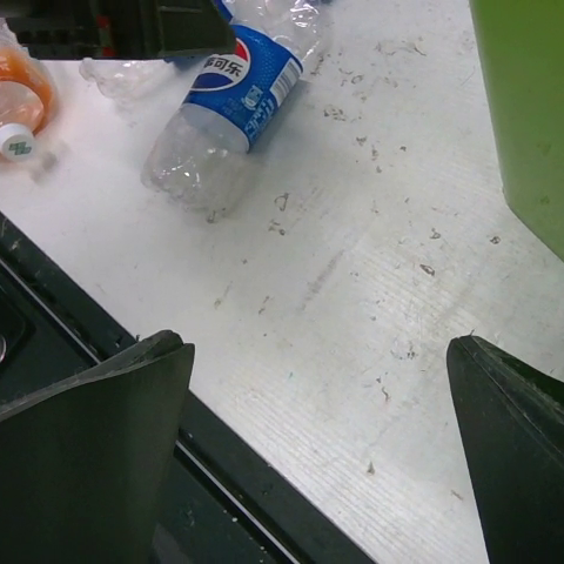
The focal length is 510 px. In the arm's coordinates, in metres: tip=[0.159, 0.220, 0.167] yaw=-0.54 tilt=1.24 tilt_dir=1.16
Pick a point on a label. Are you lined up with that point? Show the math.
Label: at (246, 79)
Where the gripper would land if it went straight down: (422, 404)
Gap right in the image ≈ -0.105 m
Gap up in the image ≈ 0.229 m
Image right, in the arm's axes = (cos(yaw), sin(yaw)) = (cos(-0.54), sin(-0.54)) = (0.858, -0.514)
Image up, in the arm's axes = (-sin(yaw), cos(yaw)) = (0.514, 0.858)
Move = gap right × image right + gap up × image up = -0.105 × (0.858, -0.514) + 0.229 × (0.514, 0.858) = (0.028, 0.250) m
Goal = tip + move = (0.159, 0.220) + (0.028, 0.250) = (0.187, 0.470) m
Distance to move = √(0.028² + 0.250²) = 0.252 m
Lined up (within 0.02 m)? 0.252 ≥ 0.02, so no
